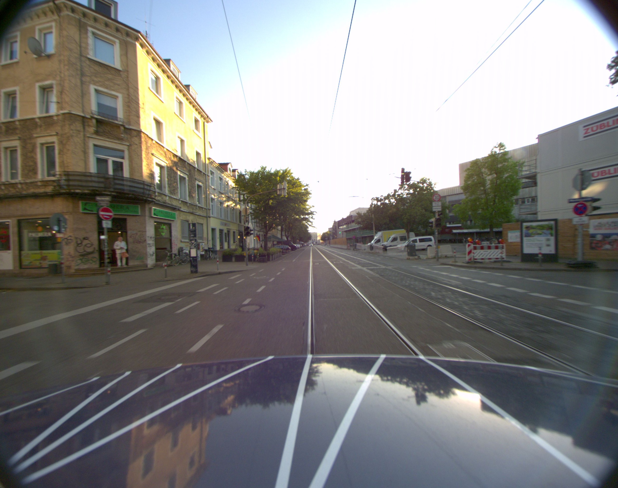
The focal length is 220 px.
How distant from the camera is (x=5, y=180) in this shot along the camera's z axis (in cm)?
1230

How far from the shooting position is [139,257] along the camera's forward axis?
1345 cm

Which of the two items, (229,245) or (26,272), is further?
(229,245)

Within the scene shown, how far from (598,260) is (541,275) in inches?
276

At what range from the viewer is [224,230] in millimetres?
26538

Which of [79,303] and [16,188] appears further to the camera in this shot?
[16,188]

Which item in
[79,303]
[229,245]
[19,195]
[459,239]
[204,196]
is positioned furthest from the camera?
[459,239]

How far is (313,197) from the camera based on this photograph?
4401cm

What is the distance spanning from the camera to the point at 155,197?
48.2ft

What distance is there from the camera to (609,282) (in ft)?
24.1

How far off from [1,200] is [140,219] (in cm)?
650

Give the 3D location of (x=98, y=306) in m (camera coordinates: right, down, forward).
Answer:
(-6.34, 1.79, 6.50)

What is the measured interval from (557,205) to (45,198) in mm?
31391

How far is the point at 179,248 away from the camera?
17.1 meters

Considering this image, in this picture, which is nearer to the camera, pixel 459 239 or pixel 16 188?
pixel 16 188

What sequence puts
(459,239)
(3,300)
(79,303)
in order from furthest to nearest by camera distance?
(459,239)
(3,300)
(79,303)

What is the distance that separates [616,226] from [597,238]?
2.95 feet

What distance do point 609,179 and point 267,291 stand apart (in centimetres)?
2061

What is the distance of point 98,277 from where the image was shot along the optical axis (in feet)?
38.2

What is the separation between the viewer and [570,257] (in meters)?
13.4

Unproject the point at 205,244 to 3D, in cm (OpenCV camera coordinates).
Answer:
(-1041, -19, 2164)

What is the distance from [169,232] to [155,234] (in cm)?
104

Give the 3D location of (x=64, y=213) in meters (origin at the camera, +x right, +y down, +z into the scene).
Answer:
(-13.20, -1.76, 11.65)
